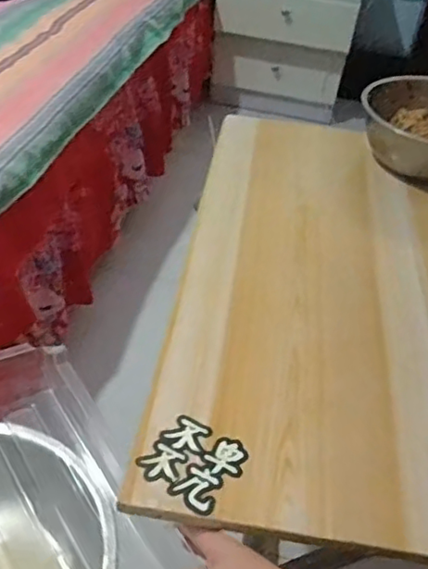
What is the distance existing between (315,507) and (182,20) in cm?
148.1

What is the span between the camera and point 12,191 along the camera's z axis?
3.077 ft

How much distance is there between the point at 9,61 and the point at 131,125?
0.35 m

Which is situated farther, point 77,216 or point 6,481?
point 77,216

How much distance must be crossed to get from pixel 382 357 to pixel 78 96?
0.80 metres

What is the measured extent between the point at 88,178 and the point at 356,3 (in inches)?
43.06

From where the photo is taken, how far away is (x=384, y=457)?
0.52 metres

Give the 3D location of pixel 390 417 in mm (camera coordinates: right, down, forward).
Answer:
(163, 124, 554)

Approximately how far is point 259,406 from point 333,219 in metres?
0.34

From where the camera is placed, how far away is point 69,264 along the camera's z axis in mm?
1153

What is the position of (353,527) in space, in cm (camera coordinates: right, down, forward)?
(11.0, 19.2, 46.7)

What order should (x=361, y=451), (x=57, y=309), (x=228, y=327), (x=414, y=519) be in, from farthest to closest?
1. (x=57, y=309)
2. (x=228, y=327)
3. (x=361, y=451)
4. (x=414, y=519)

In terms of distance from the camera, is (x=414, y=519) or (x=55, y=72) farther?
(x=55, y=72)

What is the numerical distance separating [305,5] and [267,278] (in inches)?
54.42

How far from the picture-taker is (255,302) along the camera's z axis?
2.132ft

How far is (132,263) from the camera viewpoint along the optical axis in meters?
1.53

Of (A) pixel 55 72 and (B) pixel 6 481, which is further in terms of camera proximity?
(A) pixel 55 72

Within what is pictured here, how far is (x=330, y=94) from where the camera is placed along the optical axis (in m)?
2.14

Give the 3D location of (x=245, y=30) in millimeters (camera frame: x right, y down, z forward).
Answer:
(99, -807, 1958)

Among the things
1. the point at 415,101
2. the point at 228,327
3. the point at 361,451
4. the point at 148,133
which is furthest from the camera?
the point at 148,133

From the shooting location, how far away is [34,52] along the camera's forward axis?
119.2cm

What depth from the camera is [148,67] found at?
1463 millimetres

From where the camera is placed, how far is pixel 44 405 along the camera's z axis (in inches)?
25.50
